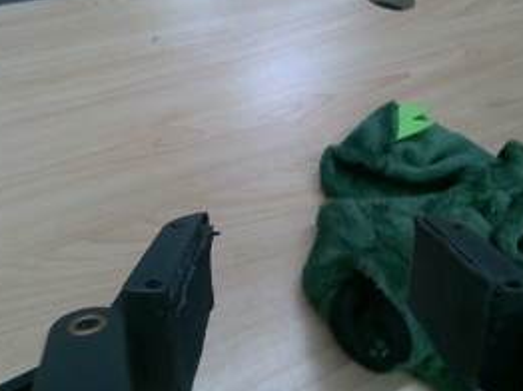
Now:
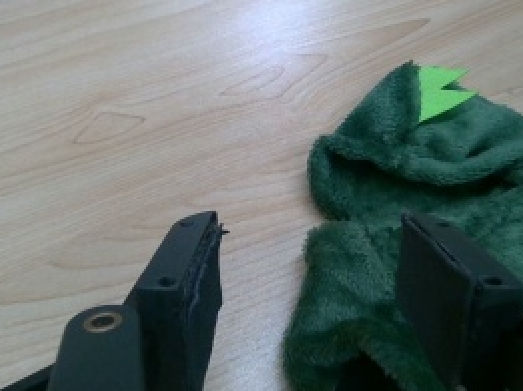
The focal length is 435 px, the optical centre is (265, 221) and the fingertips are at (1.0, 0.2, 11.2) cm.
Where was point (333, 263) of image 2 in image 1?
[336, 223]
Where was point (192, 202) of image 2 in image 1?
[239, 187]
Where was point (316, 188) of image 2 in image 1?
[324, 180]
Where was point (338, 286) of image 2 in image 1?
[339, 237]
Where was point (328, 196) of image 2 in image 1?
[333, 186]
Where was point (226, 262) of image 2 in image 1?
[260, 227]
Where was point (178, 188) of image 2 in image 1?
[229, 178]
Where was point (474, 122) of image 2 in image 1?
[434, 142]
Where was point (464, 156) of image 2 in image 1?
[426, 163]
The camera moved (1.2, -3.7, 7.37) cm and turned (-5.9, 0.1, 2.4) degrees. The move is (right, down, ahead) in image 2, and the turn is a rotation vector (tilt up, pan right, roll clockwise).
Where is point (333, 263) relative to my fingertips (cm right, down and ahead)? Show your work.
Same point in image 1: (336, 223)
Lens distortion: small
Corrected for the turn = (336, 223) rotated by (5.9, -0.1, -2.4) degrees = (335, 175)
Disparity in y = 175 − 263 = -88 px
Pixels from centre = 175 − 221 = -46 px
Depth = (focal length × move down − pixels from centre × move ahead) ÷ disparity = (435 × (-3.7) − (-46) × 7.37) ÷ (-88) = (-1609.5 − (-339.02)) ÷ (-88) = -1270.48 ÷ (-88) = 14.4 cm
Right of the camera = (x − centre x) × depth ÷ focal length = (333 − 265) × 14.4 ÷ 435 = 2.3 cm
Down from the camera = (y − centre y) × depth ÷ focal length = (263 − 221) × 14.4 ÷ 435 = 1.4 cm
From the fingertips = (right, down, depth) − fingertips = (2.3, 1.4, 14.4) − (1.0, 0.2, 11.2) = (1.3, 1.2, 3.2) cm
Would the fingertips close on that exact spot? no
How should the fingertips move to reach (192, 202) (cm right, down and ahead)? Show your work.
Same point in image 1: (239, 187)
Lens distortion: small
Corrected for the turn = (239, 187) rotated by (5.9, -0.1, -2.4) degrees = (236, 143)
Disparity in y = 143 − 202 = -59 px
Pixels from centre = 143 − 221 = -78 px
Depth = (focal length × move down − pixels from centre × move ahead) ÷ disparity = (435 × (-3.7) − (-78) × 7.37) ÷ (-59) = (-1609.5 − (-574.86)) ÷ (-59) = -1034.64 ÷ (-59) = 17.5 cm
Right of the camera = (x − centre x) × depth ÷ focal length = (192 − 265) × 17.5 ÷ 435 = -2.9 cm
Down from the camera = (y − centre y) × depth ÷ focal length = (202 − 221) × 17.5 ÷ 435 = -0.8 cm
From the fingertips = (right, down, depth) − fingertips = (-2.9, -0.8, 17.5) − (1.0, 0.2, 11.2) = (-3.9, -1.0, 6.3) cm
Would the fingertips close on that exact spot? no
